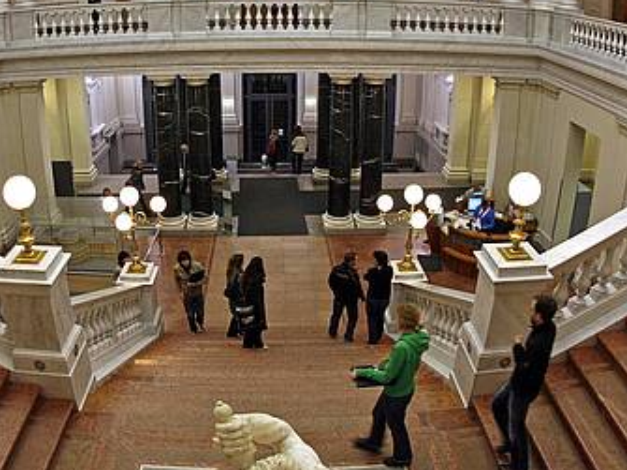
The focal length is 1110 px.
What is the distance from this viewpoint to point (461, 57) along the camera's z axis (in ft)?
59.3

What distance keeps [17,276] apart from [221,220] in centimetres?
1195

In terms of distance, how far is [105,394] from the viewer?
8877 millimetres

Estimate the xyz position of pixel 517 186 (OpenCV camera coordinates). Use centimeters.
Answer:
(137, -33, 758)

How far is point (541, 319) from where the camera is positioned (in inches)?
275

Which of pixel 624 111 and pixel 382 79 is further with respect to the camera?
pixel 382 79

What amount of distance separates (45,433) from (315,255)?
33.2 ft

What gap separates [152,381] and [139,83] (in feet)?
60.3

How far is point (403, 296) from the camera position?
11.7m

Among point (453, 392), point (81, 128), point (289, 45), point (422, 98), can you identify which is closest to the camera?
point (453, 392)

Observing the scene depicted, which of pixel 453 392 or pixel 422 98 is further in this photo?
pixel 422 98

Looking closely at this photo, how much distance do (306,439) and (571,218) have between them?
442 inches

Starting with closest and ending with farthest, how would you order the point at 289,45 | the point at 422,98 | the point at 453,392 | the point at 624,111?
the point at 453,392 → the point at 624,111 → the point at 289,45 → the point at 422,98

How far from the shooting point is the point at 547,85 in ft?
58.8

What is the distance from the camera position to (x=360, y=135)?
1959cm

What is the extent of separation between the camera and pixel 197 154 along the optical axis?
19361 millimetres

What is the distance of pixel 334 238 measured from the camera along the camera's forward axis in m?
18.9

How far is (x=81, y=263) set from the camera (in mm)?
14848

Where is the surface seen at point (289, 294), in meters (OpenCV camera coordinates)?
(-0.34, 0.84, 15.59)

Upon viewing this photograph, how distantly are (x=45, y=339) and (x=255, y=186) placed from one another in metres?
14.6

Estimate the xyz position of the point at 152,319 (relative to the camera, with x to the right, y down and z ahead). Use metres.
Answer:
(-1.70, 0.89, 11.67)

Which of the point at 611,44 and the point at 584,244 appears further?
the point at 611,44

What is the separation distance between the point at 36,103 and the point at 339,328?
25.6 feet
